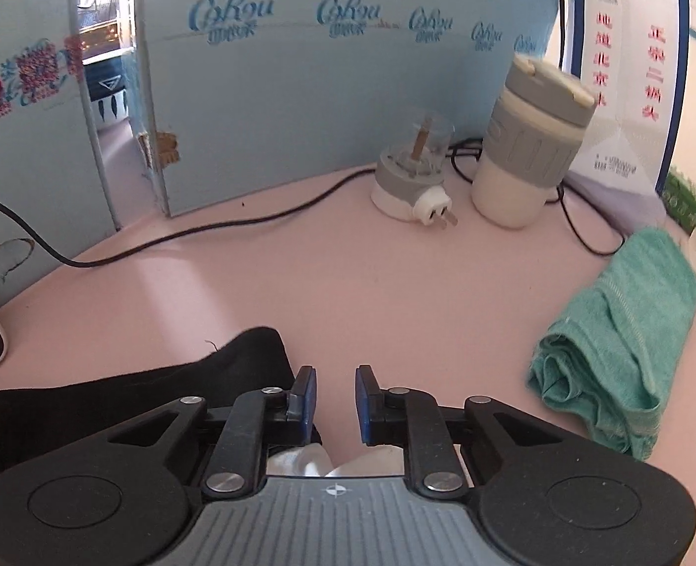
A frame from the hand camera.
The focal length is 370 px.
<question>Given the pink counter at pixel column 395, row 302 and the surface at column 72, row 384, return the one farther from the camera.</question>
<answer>The pink counter at pixel column 395, row 302.</answer>
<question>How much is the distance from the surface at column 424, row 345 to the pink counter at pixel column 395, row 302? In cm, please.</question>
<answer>3.5 cm.</answer>
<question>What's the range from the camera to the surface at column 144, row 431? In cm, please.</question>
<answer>7.7 cm.</answer>
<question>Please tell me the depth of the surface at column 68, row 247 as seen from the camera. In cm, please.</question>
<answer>20.7 cm.</answer>
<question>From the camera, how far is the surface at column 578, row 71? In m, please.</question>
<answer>0.304 m.</answer>
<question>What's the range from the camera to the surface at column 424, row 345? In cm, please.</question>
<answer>22.4 cm.</answer>
